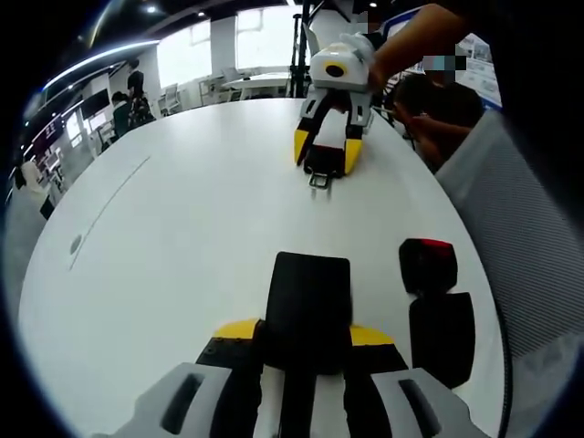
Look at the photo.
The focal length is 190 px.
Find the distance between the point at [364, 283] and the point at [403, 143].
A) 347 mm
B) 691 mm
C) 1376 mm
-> A
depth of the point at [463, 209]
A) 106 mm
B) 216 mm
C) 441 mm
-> B
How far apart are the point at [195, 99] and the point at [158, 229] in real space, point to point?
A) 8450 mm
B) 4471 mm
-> B
